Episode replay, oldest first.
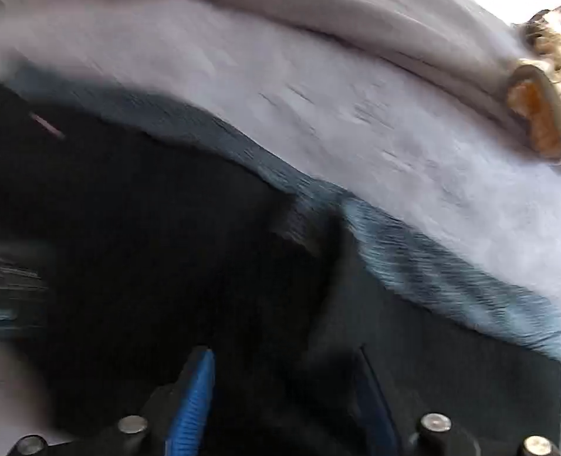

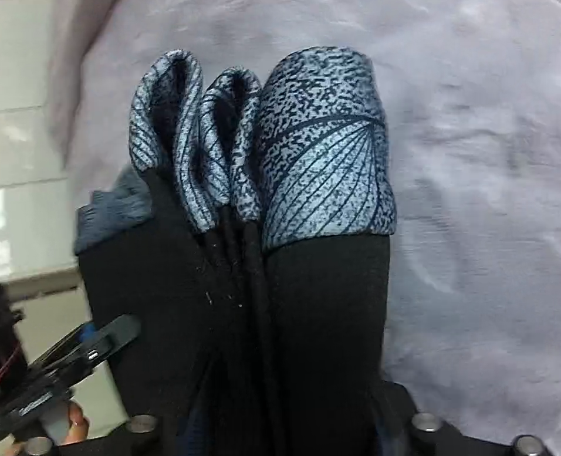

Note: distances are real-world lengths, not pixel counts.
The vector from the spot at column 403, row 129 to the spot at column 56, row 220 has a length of 1658 millimetres.
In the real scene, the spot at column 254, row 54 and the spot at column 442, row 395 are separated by 184 millimetres, point to point.
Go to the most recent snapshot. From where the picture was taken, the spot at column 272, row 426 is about 98 millimetres away.
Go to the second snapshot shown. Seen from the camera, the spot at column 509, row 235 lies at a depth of 92 millimetres.
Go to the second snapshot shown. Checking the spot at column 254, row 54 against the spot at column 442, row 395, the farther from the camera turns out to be the spot at column 254, row 54.
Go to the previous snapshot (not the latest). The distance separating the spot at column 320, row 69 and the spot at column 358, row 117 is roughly 64 millimetres.
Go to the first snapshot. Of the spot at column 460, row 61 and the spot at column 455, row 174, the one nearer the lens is the spot at column 455, row 174.
